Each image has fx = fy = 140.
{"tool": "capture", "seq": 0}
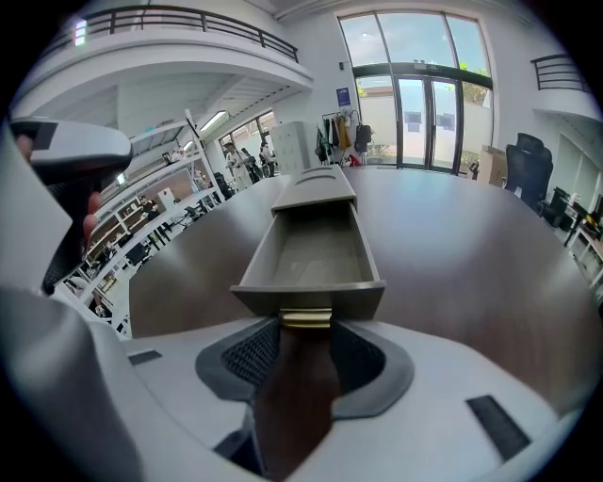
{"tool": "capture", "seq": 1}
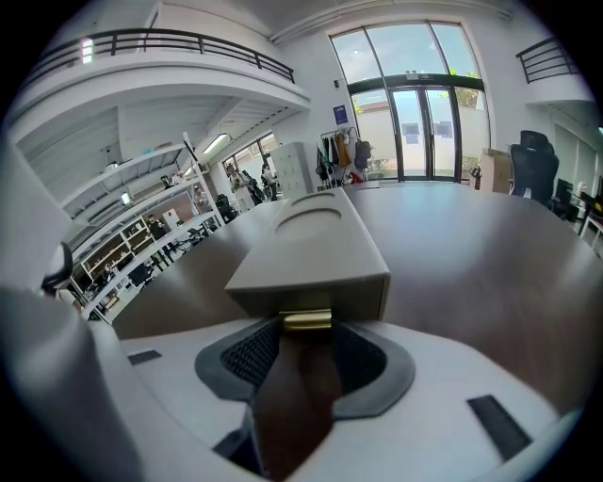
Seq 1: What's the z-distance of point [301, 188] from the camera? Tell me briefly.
4.04 metres.
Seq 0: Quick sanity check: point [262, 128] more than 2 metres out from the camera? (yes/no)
Yes
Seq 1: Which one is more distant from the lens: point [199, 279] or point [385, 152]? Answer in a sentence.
It would be point [385, 152].
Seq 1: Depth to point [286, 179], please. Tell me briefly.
4.04 metres from the camera.
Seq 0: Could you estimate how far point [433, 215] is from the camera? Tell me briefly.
Maybe 0.20 metres.
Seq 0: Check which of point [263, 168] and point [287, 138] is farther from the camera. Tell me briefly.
Point [263, 168].
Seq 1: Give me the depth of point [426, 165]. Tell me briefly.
Depth: 2.70 metres.
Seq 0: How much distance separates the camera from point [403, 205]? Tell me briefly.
Roughly 0.24 metres.
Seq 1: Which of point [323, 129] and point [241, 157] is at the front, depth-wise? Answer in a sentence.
Point [323, 129] is the nearer one.
